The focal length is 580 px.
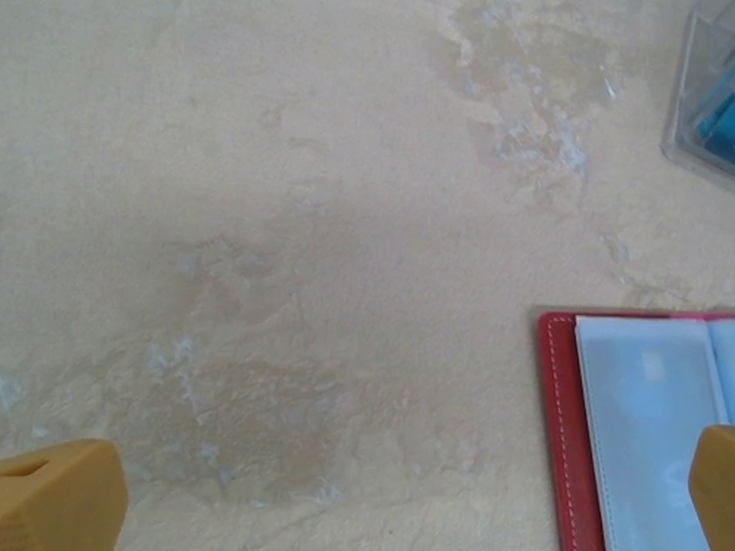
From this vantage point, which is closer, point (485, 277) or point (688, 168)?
point (485, 277)

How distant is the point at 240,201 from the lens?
201 millimetres

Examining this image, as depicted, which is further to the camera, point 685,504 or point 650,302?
point 650,302

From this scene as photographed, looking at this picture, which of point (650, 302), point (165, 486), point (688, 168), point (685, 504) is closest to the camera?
point (165, 486)

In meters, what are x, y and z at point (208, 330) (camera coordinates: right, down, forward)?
(-0.051, 0.017, 0.187)

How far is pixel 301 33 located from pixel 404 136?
0.194 feet

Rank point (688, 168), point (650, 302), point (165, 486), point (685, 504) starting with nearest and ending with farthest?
point (165, 486) → point (685, 504) → point (650, 302) → point (688, 168)

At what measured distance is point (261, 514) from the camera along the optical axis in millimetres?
175

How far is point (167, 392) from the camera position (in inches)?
7.06

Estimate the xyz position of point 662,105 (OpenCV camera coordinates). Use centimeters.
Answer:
(13.7, -7.9, 25.6)

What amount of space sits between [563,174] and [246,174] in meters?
0.13

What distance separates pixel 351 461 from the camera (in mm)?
184

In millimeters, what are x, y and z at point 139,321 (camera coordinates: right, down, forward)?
(-71, 14, 183)

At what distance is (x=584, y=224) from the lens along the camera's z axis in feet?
0.75

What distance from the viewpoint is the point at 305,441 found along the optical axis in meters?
0.18

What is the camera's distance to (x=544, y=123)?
0.783 ft

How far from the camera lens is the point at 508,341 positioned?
0.21m

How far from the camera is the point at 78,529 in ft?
0.29

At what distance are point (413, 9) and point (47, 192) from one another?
6.29 inches

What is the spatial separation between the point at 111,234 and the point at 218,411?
2.63 inches

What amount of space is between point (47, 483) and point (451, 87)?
20.1 centimetres

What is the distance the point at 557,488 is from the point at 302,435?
8.7 cm
